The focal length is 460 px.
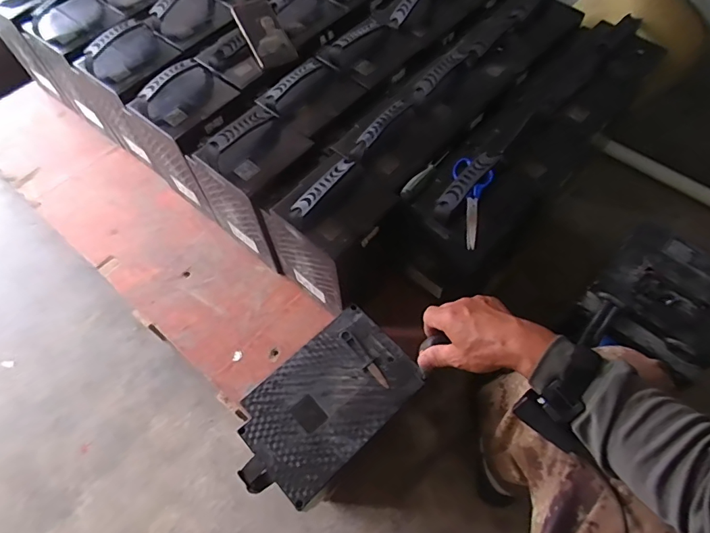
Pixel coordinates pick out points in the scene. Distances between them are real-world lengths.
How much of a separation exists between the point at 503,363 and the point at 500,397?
0.32 meters

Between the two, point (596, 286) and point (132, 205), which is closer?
point (596, 286)

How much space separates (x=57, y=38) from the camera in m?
0.94

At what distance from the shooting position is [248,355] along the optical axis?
0.88 metres

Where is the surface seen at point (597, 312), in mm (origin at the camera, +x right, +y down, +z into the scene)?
(366, 70, 680)

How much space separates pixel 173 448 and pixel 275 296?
1.156 feet

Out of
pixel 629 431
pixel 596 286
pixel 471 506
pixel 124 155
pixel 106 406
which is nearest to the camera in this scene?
pixel 629 431

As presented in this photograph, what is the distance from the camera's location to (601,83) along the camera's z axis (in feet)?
2.92

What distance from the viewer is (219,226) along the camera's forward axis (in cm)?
99.1

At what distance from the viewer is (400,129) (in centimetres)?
77.5

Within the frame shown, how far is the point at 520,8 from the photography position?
88.4cm

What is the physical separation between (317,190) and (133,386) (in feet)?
1.97

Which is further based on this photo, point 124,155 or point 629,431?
point 124,155

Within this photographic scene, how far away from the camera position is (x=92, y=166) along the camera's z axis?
1099mm

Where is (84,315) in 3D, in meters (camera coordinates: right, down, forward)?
(-0.594, 0.108, 1.043)

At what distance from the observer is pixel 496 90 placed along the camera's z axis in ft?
2.75

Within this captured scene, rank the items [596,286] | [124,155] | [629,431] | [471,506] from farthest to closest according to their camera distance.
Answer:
[124,155] → [471,506] → [596,286] → [629,431]

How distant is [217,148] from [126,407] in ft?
1.88

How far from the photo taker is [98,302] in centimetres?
105.3

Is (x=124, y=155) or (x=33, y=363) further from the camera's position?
(x=124, y=155)

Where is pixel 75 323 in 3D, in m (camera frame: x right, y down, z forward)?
(-0.609, 0.125, 1.033)

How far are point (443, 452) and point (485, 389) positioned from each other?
16.0 cm

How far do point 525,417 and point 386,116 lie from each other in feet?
1.67
